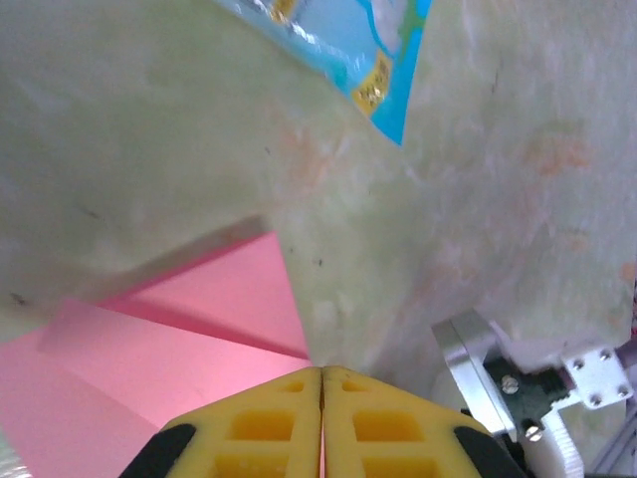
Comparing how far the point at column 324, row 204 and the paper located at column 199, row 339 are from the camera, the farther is the point at column 324, row 204.
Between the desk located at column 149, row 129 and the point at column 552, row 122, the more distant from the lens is the point at column 552, row 122.
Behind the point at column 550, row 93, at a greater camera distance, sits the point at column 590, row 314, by 10.5 cm.
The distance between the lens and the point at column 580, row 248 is 37.5 cm.
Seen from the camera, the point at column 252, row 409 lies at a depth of 7.1 cm.
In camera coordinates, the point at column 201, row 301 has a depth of 14.2 cm.
